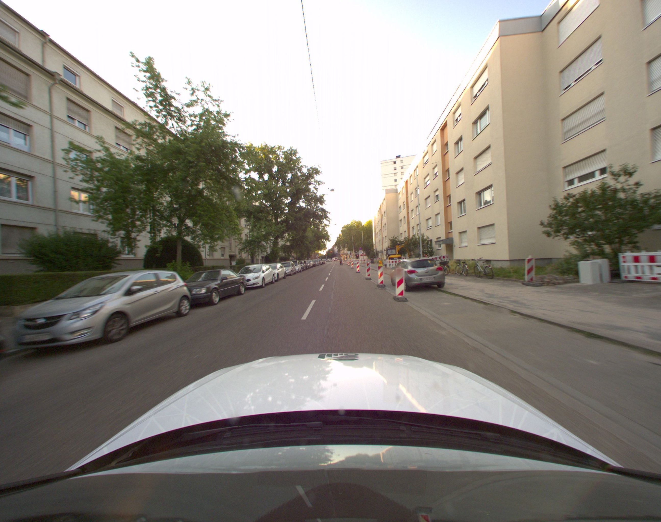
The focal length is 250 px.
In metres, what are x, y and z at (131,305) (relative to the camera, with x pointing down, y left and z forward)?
(1.02, 4.61, 5.60)

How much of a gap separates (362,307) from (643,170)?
537 inches

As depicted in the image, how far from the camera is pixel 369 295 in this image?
10502 millimetres

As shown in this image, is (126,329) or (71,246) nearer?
(126,329)

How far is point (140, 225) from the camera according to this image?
44.6 feet

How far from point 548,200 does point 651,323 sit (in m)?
14.3

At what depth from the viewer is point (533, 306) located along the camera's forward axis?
21.3 ft

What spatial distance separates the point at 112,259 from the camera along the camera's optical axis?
45.0ft

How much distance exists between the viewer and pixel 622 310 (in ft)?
18.2

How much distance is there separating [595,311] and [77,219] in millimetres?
26618

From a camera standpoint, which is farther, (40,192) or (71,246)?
(40,192)

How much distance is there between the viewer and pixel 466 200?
21420 millimetres

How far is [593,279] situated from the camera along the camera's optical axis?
9.50 m

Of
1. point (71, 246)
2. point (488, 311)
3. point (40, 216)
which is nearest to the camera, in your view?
point (488, 311)

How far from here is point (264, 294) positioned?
444 inches

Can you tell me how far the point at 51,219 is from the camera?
15.5 metres

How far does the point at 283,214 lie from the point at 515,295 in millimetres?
31451

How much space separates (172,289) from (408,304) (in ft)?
23.7

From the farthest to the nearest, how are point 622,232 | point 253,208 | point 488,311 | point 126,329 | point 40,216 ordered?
point 253,208, point 40,216, point 622,232, point 488,311, point 126,329

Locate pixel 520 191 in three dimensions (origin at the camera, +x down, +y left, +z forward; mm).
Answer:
(-4294, -11769, 15697)

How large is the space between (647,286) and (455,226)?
16305 mm

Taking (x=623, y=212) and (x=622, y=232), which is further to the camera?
(x=623, y=212)

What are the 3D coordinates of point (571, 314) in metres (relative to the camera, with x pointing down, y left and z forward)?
(1.22, -5.28, 5.54)
